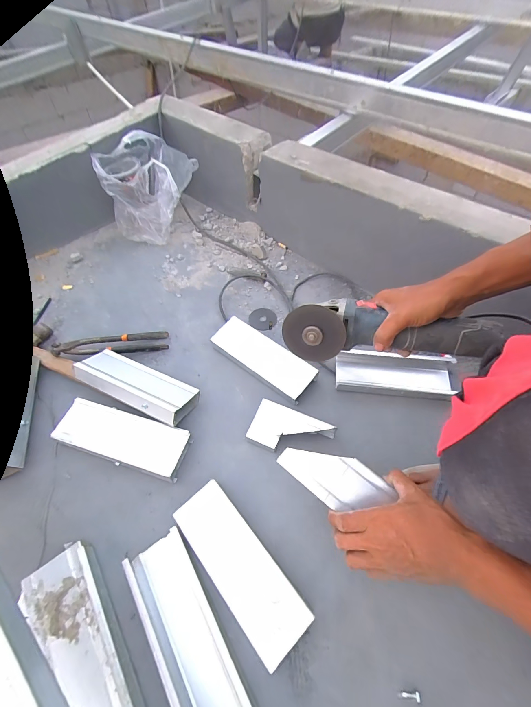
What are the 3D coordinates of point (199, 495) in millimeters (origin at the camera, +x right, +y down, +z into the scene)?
(-98, 211, 445)

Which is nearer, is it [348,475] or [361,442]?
[348,475]

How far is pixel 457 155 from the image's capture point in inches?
47.02

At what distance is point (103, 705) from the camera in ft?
1.09

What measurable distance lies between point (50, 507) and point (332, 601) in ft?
1.47

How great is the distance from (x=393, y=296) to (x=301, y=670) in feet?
1.61

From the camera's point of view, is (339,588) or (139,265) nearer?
(339,588)

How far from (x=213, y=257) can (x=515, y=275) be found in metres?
0.67

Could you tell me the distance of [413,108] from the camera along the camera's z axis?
820 millimetres

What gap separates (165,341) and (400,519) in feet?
1.75

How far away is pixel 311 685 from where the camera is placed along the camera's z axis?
359 mm

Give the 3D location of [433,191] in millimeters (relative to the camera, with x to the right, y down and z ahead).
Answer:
(327, -316, 585)

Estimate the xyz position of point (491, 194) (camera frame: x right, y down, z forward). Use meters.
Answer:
(0.952, -0.671, 1.262)

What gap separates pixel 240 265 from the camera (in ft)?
2.64

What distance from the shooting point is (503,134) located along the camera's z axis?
72.7 cm

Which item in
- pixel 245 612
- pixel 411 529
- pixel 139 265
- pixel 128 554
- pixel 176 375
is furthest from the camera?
pixel 139 265

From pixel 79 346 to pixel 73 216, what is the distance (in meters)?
0.44

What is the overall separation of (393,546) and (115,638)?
0.35 meters

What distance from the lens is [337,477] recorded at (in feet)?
1.39

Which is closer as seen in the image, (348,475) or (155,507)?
(348,475)

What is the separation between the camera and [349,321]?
0.43 m

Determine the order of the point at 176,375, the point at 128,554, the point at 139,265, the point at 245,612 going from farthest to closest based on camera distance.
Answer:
1. the point at 139,265
2. the point at 176,375
3. the point at 128,554
4. the point at 245,612

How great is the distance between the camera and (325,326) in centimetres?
42.8
